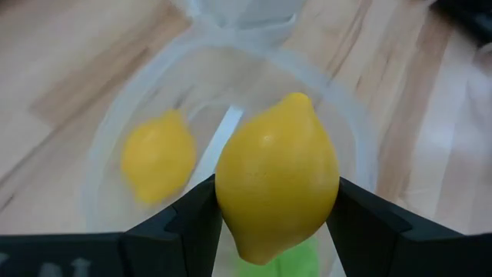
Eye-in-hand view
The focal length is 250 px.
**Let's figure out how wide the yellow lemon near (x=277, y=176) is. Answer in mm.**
Approx. 42 mm

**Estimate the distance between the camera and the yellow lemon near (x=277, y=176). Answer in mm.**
Approx. 73 mm

